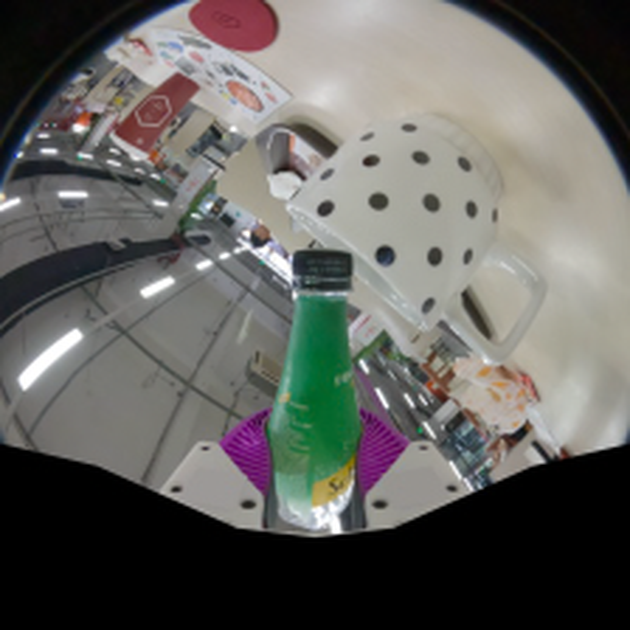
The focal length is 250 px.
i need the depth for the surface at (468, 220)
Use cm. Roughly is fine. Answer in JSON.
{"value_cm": 9}
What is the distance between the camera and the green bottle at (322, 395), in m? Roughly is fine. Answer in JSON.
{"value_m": 0.09}
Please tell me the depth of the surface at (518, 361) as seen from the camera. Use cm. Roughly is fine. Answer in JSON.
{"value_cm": 23}
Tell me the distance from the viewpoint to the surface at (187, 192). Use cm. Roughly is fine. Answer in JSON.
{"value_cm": 515}
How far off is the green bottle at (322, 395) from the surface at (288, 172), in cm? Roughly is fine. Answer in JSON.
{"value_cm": 34}
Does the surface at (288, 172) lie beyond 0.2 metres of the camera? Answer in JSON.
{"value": true}
